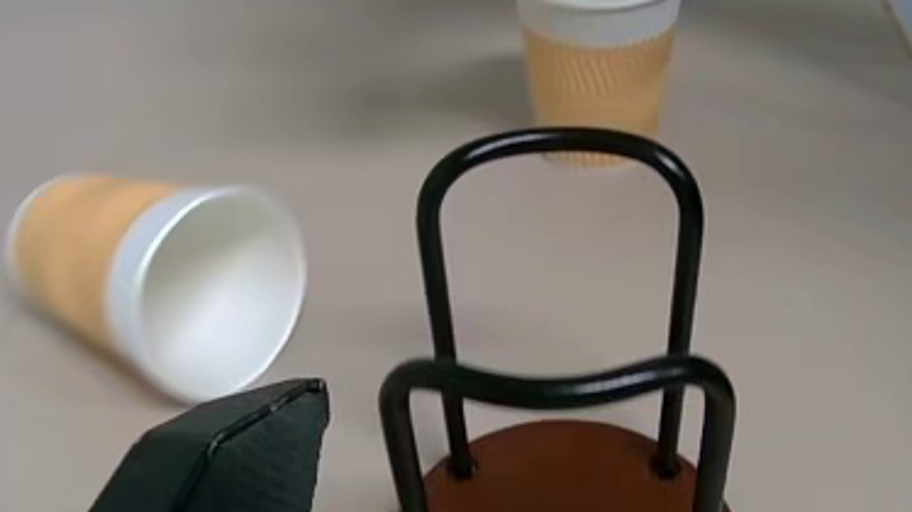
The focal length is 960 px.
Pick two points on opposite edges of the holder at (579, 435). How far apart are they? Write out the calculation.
Actual span: about 6.6 cm
Edges: (386, 439), (733, 433)
Span in pixels = sqrt((733 - 386)^2 + (439 - 433)^2) = 347 px
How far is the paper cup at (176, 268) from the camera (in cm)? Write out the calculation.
Actual span: about 10.5 cm
Edges: (45, 183), (287, 340)
Span in pixels = sqrt((287 - 45)^2 + (340 - 183)^2) = 288 px
Distance from the camera = focal length * actual span / span in pixels = 960 * 10.5 / 288 = 35.0 cm
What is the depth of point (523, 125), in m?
0.447
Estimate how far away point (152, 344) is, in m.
0.315
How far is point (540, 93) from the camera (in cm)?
42.1
